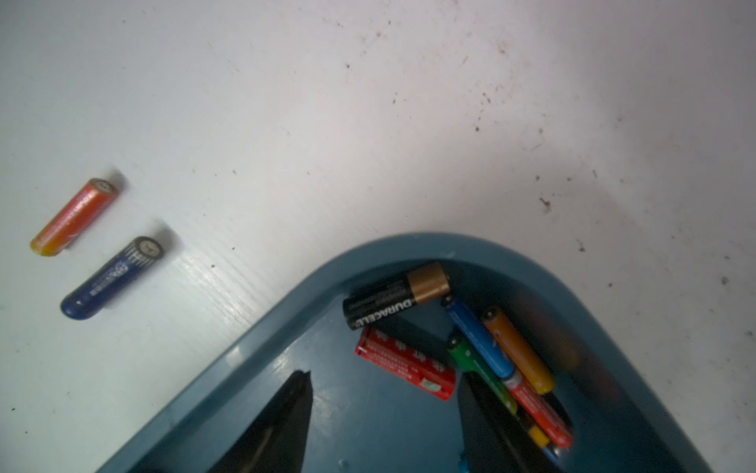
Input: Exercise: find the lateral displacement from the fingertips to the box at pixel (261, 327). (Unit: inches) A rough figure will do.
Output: 1 inch to the left
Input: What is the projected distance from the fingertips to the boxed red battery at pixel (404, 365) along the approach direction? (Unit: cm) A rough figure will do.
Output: 2 centimetres
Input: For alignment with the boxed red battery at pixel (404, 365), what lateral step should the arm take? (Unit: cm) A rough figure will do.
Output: 1 centimetre to the right
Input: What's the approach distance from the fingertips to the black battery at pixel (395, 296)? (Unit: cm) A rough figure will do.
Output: 3 centimetres
